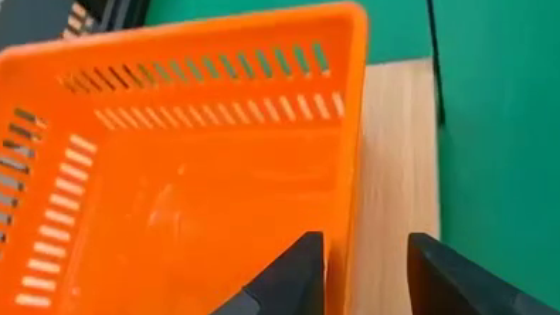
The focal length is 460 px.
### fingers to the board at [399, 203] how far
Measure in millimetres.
approximately 58 millimetres

